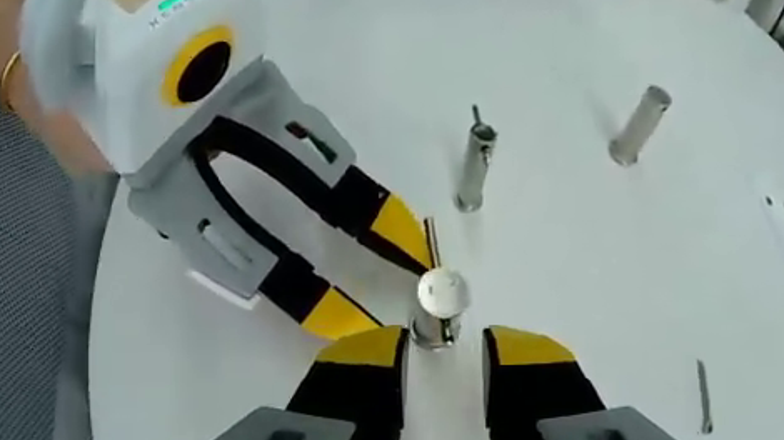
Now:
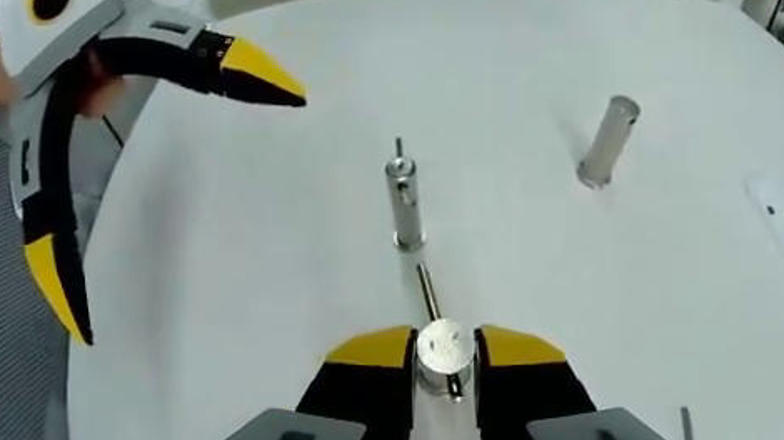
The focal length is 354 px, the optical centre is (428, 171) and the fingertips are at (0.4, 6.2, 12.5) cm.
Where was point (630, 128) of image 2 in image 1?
[661, 115]
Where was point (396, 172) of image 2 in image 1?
[479, 135]
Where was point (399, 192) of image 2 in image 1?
[481, 153]
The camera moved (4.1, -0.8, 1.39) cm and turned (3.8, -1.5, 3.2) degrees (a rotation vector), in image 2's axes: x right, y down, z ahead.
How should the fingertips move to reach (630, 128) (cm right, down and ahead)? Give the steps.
In image 1: (661, 115)
Lens distortion: too large to triangulate
Depth ~ 18.5 cm
Right of the camera ~ 12.0 cm
Down from the camera ~ -2.6 cm
From the fingertips = (right, down, depth) - fingertips = (12.0, -2.6, 18.5) - (0.4, 6.2, 12.5) = (11.6, -8.8, 6.0) cm
Between the fingers? no
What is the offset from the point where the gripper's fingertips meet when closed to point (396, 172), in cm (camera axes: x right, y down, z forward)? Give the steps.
In image 1: (479, 135)
Lens distortion: small
Without the rotation = (479, 135) rotated by (-3.8, 1.5, -3.2) degrees = (487, 155)
Parallax in x = 487 - 396 = 91 px
Pixels from centre = 487 - 428 = 59 px
Depth = (focal length * move right - pixels from centre * move ahead) / parallax = (354 * 4.1 - 59 * 1.39) / 91 = (1451.4 - 82.01) / 91 = 1369.39 / 91 = 15.0 cm
Right of the camera = (x - centre x) * depth / focal length = (396 - 428) * 15.0 / 354 = -1.4 cm
Down from the camera = (y - centre y) * depth / focal length = (172 - 171) * 15.0 / 354 = 0.0 cm
From the fingertips = (right, down, depth) - fingertips = (-1.4, 0.0, 15.0) - (0.4, 6.2, 12.5) = (-1.8, -6.2, 2.5) cm
Between the fingers? no
